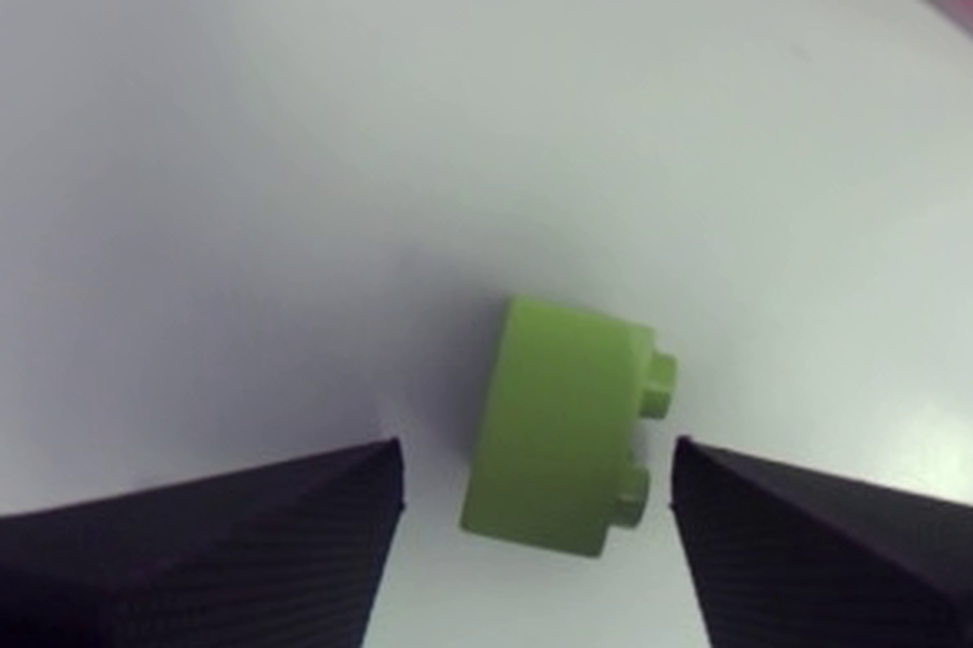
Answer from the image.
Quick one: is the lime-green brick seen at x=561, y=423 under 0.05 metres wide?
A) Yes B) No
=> A
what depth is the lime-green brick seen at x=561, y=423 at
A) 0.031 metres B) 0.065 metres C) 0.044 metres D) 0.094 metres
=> D
